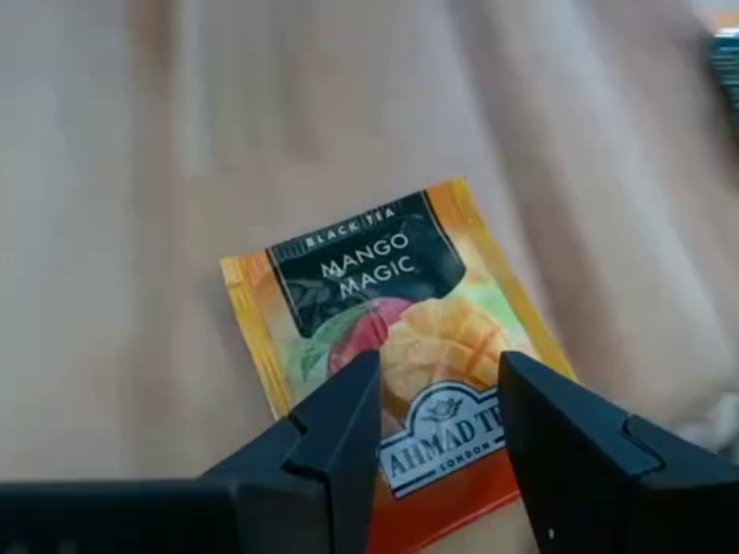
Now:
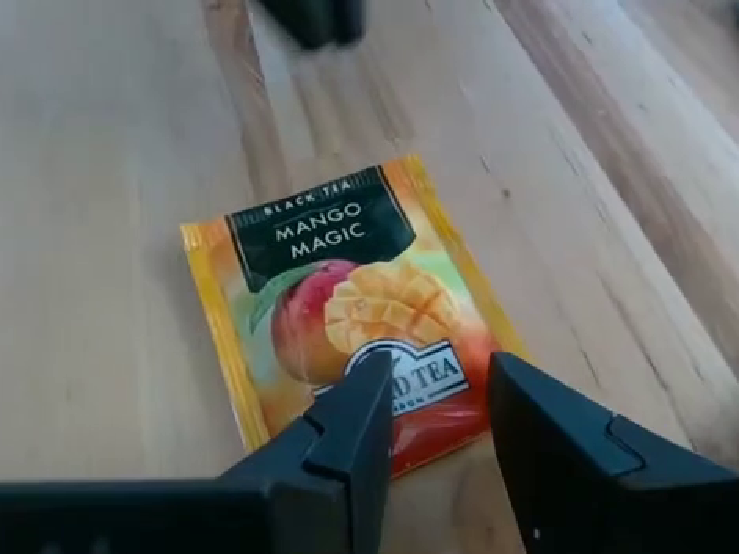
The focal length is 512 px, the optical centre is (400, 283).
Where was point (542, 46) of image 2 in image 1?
[487, 68]
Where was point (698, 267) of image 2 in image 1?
[594, 340]
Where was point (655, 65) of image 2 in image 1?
[603, 102]
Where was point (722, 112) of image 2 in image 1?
[662, 164]
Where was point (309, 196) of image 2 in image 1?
moved
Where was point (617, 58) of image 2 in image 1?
[564, 91]
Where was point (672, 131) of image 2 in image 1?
[603, 181]
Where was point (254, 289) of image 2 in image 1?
moved
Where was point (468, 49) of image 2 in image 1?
[407, 64]
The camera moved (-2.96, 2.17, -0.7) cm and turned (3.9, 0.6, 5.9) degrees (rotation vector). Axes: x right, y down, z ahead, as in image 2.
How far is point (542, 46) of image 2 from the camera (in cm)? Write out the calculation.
Match in image 1: (487, 68)
Lens distortion: small
Without the rotation = (487, 68) rotated by (-3.9, -0.6, -5.9) degrees = (459, 101)
Shift in x = 459 - 542 = -83 px
Pixels from centre = 459 - 400 = 59 px
Depth = (focal length * move right - pixels from centre * move ahead) / shift = (512 * (-2.96) - 59 * (-0.7)) / (-83) = (-1515.52 - (-41.3)) / (-83) = -1474.22 / (-83) = 17.8 cm
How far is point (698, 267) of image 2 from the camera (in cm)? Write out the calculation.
Match in image 1: (594, 340)
Lens distortion: small
Without the rotation = (594, 340) rotated by (-3.9, -0.6, -5.9) degrees = (596, 355)
Shift in x = 596 - 698 = -102 px
Pixels from centre = 596 - 400 = 196 px
Depth = (focal length * move right - pixels from centre * move ahead) / shift = (512 * (-2.96) - 196 * (-0.7)) / (-102) = (-1515.52 - (-137.2)) / (-102) = -1378.32 / (-102) = 13.5 cm
